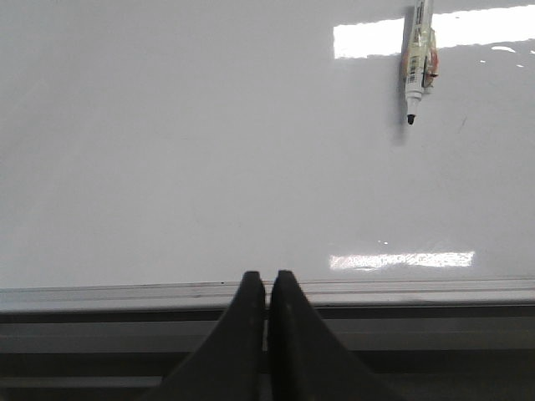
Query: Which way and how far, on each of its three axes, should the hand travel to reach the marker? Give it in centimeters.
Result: The end effector reaches the marker with its fingertips after moving 12.9 centimetres to the right, 4.9 centimetres up and 25.4 centimetres forward.
